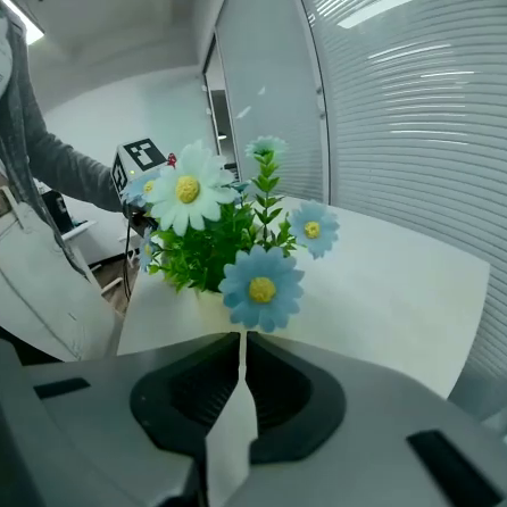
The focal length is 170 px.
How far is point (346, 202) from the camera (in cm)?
60.4
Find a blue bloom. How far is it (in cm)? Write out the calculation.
Position in the image: (313, 225)
Edges: (297, 210), (333, 246)
Span in pixels = √((333 − 297)² + (246 − 210)²) = 51 px
Physical span ≈ 3.3 cm
Depth = focal length × physical span ÷ span in pixels = 170 × 3.3 ÷ 51 = 11.0 cm
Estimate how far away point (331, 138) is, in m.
0.541
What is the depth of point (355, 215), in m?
0.443
